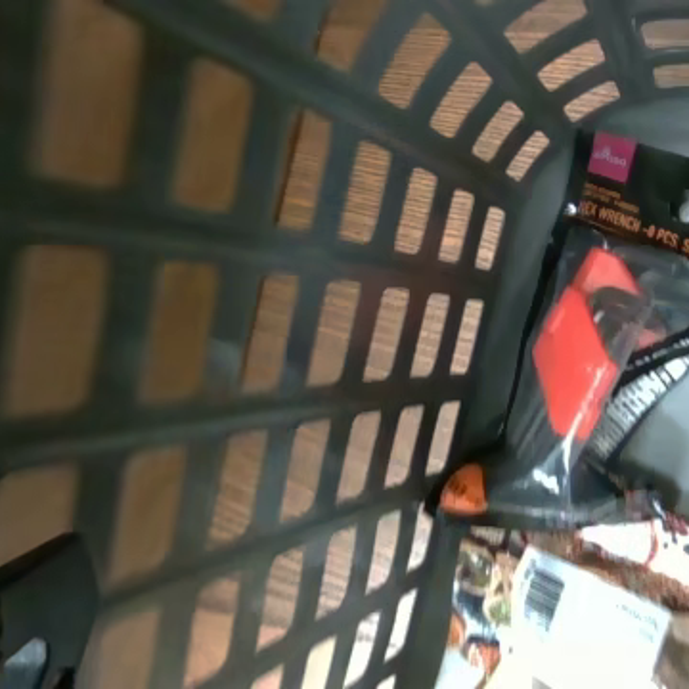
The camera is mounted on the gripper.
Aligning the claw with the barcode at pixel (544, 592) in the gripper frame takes 0.05 metres right and 0.09 metres down.
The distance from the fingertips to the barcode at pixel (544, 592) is 0.13 metres.
